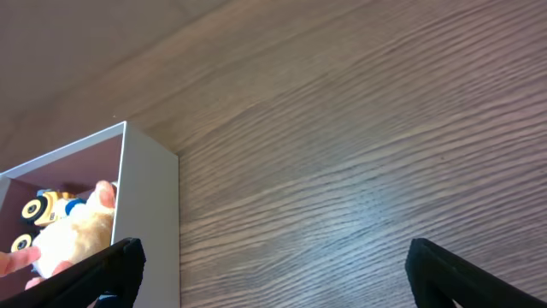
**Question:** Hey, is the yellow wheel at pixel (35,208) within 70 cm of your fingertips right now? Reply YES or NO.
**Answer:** YES

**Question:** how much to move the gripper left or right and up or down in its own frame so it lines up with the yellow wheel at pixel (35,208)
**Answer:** 28.6 cm left; 12.8 cm down

